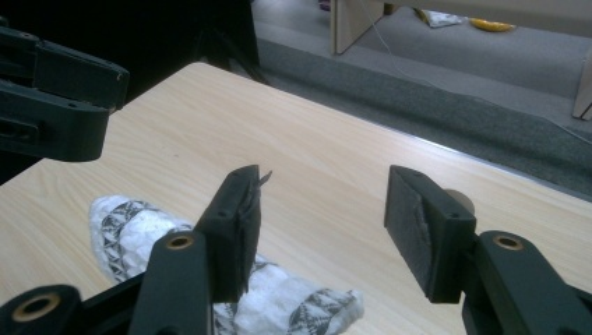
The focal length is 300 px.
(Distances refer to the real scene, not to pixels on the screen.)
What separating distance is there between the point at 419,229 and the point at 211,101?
1.651ft

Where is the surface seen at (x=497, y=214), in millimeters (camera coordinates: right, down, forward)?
(229, 53, 342)

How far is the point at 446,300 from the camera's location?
0.075 m

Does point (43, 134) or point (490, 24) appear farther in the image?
point (490, 24)

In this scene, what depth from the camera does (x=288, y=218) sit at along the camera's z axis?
364 millimetres

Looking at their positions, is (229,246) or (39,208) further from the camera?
(39,208)

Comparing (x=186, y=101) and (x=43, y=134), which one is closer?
(x=43, y=134)

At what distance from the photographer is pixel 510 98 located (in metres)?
1.348

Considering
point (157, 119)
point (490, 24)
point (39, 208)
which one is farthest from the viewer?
point (490, 24)

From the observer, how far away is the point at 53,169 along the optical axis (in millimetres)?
456

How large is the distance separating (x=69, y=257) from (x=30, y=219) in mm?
100

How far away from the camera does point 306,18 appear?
2.066 meters

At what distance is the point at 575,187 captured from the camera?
3.416 ft

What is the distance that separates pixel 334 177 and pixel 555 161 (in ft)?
3.800

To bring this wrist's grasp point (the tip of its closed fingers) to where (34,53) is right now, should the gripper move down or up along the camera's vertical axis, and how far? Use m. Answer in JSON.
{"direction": "up", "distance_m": 0.063}

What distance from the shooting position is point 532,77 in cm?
142.7

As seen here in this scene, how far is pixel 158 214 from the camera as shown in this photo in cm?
15.1

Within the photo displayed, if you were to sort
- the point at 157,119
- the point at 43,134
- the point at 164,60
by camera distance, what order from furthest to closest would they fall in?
1. the point at 164,60
2. the point at 157,119
3. the point at 43,134

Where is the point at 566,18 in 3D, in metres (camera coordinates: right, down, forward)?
(0.955, -0.524, 1.067)

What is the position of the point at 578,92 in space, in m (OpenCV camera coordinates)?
(1.223, -0.322, 1.303)

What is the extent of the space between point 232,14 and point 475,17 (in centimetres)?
102.7

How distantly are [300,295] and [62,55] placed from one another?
16.4 centimetres

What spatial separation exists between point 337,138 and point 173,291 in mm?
403

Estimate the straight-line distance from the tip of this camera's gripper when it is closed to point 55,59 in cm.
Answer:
14.9

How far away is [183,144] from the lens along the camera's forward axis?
466 millimetres

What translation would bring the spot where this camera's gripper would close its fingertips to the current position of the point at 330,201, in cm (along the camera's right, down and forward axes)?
(3.4, 3.6, 26.2)

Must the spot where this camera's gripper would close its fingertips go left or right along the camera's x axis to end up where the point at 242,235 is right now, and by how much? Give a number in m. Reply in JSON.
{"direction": "left", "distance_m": 0.022}
